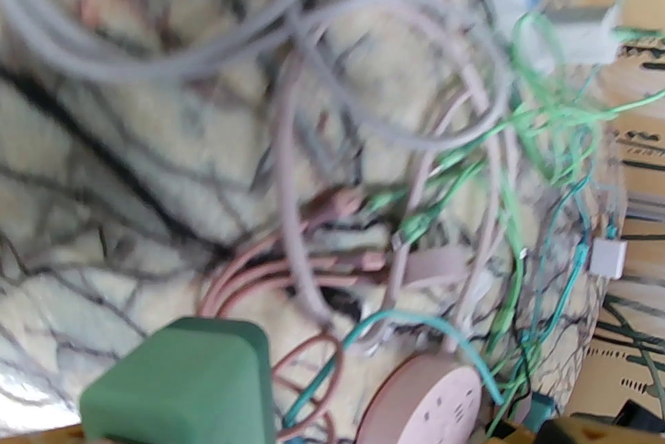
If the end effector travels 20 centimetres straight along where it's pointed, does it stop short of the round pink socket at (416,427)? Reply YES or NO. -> NO
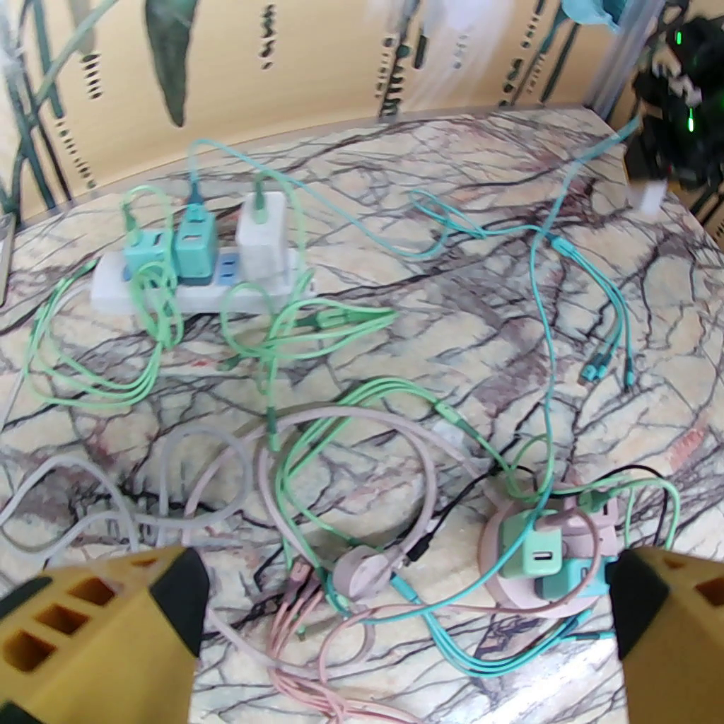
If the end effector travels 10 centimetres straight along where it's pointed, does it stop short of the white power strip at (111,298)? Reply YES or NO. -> YES
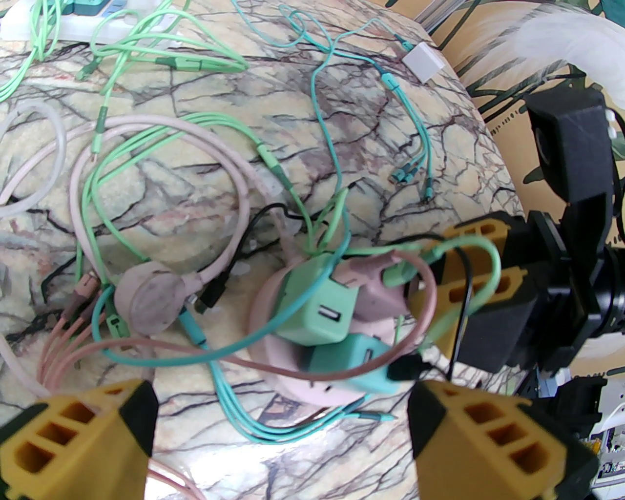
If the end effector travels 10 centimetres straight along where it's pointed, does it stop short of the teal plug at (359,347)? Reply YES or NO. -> NO
